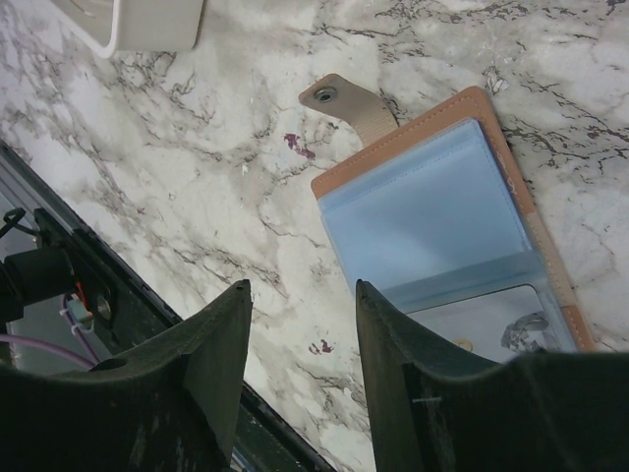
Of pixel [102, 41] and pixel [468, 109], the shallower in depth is pixel [468, 109].
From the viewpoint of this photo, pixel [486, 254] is 16.7 centimeters away.
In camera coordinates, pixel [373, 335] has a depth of 9.5 centimeters.
